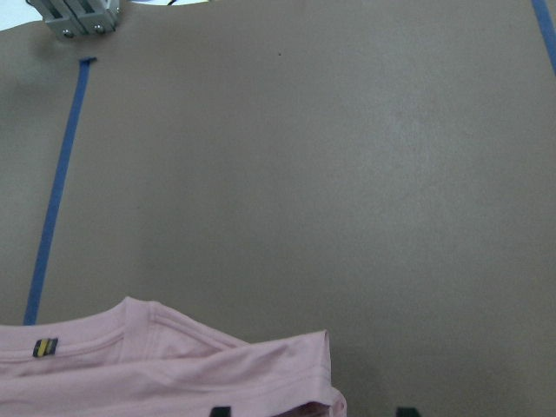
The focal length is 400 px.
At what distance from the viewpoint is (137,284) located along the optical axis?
0.939 ft

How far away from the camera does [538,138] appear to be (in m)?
0.281

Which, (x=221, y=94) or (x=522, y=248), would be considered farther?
(x=221, y=94)

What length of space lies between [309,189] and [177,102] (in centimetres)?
14.5

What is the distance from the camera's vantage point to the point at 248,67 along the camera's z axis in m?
0.349

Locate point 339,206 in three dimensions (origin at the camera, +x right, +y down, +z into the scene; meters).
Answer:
(0.043, -0.001, 0.285)

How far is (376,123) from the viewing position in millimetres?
307

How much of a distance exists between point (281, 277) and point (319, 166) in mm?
88

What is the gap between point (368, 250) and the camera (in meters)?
0.270

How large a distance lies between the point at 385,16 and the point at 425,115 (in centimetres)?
10.7

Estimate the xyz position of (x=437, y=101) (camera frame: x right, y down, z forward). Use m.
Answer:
(0.121, -0.081, 0.307)

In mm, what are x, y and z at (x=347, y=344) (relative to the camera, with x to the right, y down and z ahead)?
(43, 85, 249)

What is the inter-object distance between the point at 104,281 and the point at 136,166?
9.5 centimetres

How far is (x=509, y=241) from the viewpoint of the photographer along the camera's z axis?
0.845ft

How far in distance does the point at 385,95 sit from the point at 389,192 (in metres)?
0.084

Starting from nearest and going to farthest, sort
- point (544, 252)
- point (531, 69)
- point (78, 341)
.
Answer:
point (544, 252), point (78, 341), point (531, 69)

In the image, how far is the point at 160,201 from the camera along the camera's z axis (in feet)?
1.017

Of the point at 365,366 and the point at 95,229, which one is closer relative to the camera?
the point at 365,366

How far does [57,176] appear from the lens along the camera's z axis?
0.335m

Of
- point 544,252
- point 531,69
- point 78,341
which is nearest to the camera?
point 544,252

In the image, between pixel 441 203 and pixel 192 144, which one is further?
pixel 192 144

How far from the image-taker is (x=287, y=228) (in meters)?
0.285

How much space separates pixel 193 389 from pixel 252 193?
138 mm
